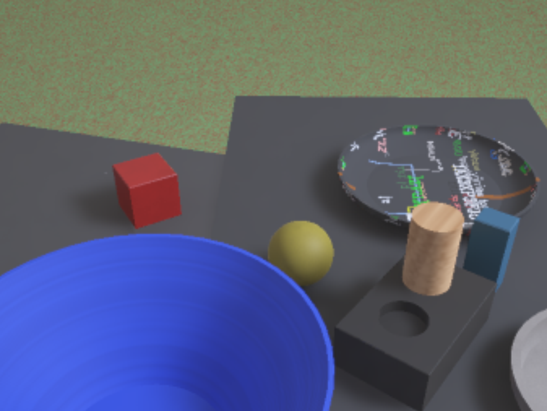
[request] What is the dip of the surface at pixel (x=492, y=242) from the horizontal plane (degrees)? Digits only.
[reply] 90
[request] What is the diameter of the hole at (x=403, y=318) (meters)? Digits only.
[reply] 0.03
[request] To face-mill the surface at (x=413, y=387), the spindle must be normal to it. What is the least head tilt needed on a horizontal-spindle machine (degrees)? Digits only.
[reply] 0
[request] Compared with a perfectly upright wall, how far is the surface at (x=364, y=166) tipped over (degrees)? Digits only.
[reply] 69
